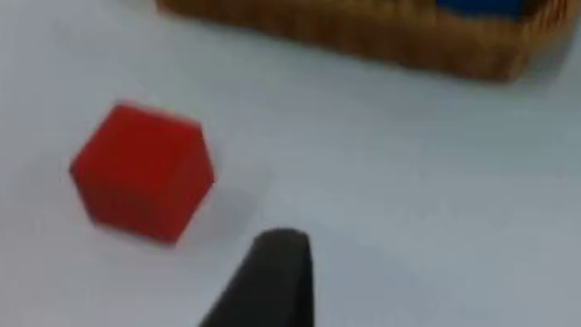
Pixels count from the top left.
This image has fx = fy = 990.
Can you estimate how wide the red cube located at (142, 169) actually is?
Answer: 2.7 inches.
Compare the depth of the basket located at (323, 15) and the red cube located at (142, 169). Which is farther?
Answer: The basket.
